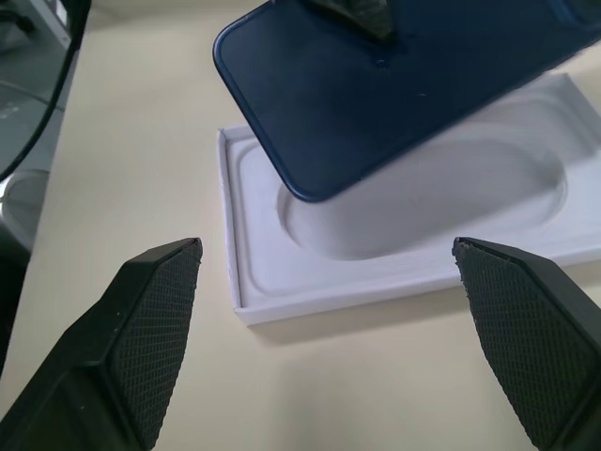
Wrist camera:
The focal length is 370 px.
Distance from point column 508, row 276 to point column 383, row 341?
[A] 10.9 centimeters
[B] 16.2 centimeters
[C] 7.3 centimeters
C
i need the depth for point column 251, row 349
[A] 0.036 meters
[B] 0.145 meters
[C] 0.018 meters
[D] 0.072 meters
B
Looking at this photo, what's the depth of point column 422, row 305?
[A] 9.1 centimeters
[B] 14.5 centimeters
B
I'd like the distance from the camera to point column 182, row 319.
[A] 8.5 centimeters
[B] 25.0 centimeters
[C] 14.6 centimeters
A
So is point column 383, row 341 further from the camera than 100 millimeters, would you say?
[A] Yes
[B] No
A
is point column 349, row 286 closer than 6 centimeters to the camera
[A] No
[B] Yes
A
